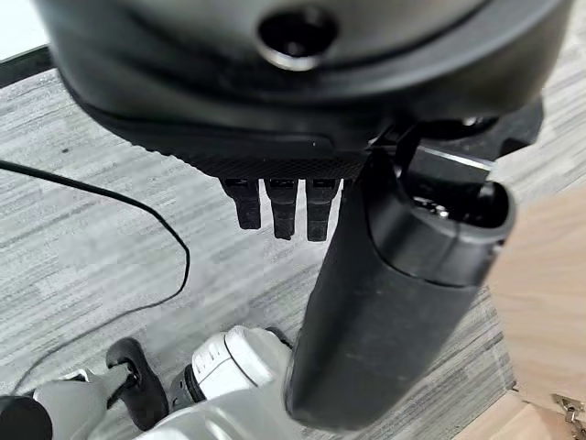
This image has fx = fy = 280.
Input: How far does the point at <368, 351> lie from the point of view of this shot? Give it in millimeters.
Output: 77 millimeters or so.
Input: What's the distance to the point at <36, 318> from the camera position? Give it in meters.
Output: Maybe 0.53 meters.
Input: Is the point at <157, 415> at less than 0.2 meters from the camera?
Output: nope
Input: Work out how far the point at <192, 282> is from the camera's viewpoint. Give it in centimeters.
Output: Roughly 59 centimeters.
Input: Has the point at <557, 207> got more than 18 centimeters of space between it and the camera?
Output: yep
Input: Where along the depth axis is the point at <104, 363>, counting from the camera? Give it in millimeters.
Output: I'd say 538 millimeters.
